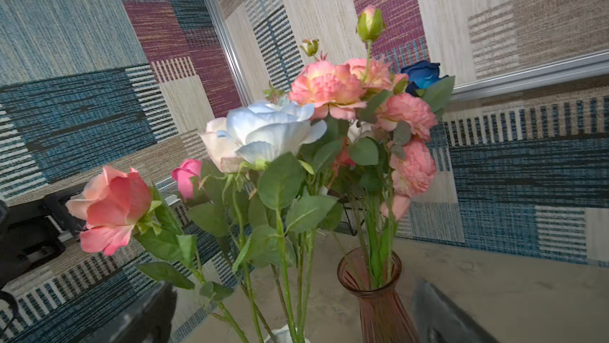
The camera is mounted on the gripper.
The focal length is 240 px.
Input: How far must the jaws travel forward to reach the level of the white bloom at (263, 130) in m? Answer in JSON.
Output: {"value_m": 0.110}
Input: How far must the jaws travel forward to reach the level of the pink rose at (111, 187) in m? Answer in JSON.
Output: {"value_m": 0.114}
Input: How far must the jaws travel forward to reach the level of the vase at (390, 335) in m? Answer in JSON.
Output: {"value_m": 0.154}
